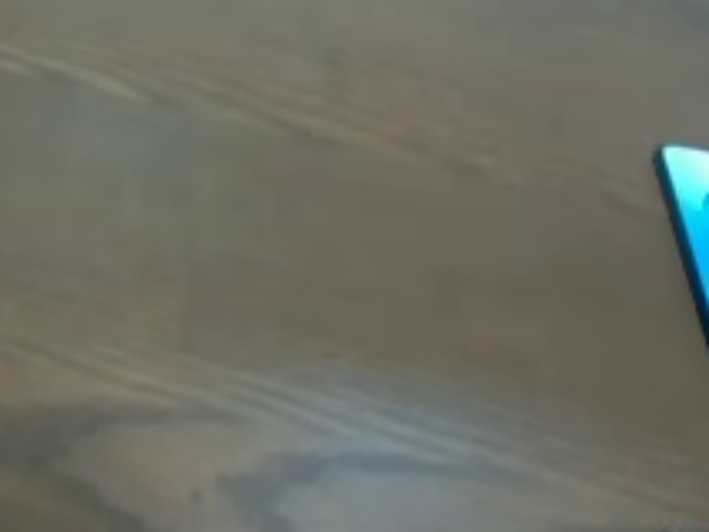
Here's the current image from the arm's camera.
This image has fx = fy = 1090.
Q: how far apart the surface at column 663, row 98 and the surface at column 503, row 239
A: 7.1 inches
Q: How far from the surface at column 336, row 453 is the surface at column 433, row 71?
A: 10.7 inches
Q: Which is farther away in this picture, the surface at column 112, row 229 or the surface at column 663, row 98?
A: the surface at column 663, row 98
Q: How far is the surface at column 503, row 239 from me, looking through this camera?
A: 22.5 inches
